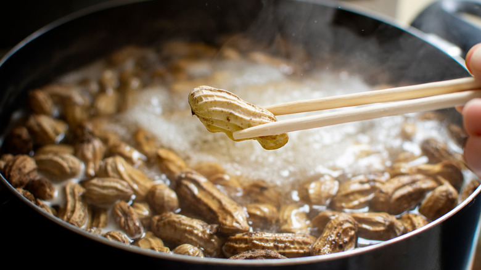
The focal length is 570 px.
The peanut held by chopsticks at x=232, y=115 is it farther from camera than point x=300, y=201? nope
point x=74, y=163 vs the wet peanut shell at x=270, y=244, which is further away point x=74, y=163
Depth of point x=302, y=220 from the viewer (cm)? 26.1 centimeters
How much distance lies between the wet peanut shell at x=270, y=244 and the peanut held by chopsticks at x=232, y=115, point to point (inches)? 2.3 inches
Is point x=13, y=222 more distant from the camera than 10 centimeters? yep
